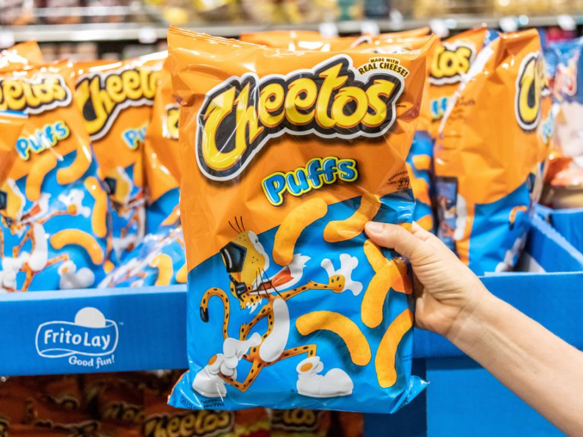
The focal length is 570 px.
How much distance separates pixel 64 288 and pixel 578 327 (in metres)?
0.89

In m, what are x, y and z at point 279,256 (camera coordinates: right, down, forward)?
(-0.02, 0.05, 0.77)

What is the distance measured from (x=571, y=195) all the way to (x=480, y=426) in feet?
1.95

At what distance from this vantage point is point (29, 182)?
1081 mm

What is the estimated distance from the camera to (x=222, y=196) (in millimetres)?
753

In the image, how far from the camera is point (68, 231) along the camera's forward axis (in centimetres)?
109

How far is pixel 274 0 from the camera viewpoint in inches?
97.7

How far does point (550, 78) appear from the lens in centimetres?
149

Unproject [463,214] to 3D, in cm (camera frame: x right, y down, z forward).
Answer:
(33, -1, 111)

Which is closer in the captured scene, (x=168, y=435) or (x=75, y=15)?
(x=168, y=435)

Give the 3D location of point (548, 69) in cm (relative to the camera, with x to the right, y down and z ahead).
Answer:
(68, -40, 152)

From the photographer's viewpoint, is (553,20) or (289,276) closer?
(289,276)

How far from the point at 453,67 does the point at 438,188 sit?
257mm

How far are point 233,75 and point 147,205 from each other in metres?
0.59

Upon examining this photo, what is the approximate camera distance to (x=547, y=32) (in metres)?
2.62

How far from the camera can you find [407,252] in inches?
30.9

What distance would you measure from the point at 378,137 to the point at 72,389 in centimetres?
86

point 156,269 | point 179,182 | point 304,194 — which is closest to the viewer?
point 304,194

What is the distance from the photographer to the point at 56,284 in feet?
3.49

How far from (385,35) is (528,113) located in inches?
13.1

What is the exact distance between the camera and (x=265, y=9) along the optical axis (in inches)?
97.7

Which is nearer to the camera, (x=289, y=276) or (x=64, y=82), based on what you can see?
(x=289, y=276)

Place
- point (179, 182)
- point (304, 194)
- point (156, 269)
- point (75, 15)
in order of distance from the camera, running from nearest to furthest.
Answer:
point (304, 194)
point (156, 269)
point (179, 182)
point (75, 15)
